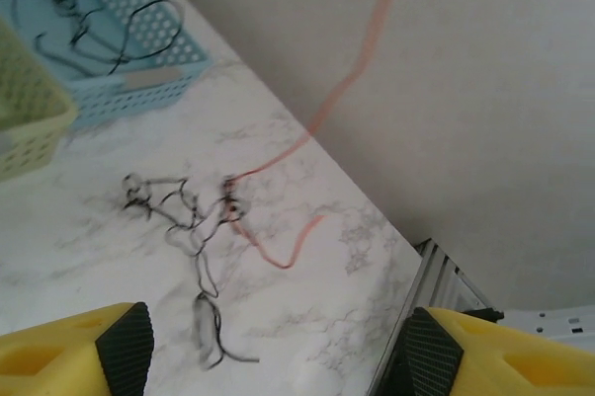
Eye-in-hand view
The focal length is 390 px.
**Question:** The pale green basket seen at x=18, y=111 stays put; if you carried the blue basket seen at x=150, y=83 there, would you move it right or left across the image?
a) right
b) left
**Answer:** b) left

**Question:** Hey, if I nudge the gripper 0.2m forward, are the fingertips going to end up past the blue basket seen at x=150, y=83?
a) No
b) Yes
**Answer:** a) No

